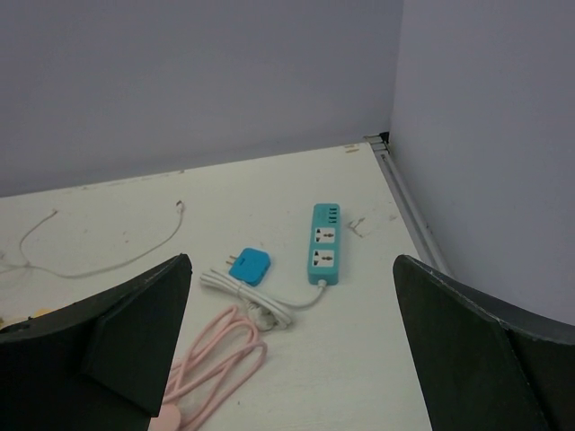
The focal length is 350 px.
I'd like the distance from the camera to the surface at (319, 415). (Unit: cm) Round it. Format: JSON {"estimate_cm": 44}
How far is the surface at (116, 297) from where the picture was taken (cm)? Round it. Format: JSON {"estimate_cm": 10}
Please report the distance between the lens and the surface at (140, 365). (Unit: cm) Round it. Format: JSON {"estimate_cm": 10}
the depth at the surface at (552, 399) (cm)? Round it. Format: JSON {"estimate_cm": 6}
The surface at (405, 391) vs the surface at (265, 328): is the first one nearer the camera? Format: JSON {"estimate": true}
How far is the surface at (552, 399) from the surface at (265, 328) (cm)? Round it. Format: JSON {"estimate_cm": 49}
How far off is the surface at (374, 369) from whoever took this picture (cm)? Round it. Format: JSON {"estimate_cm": 48}
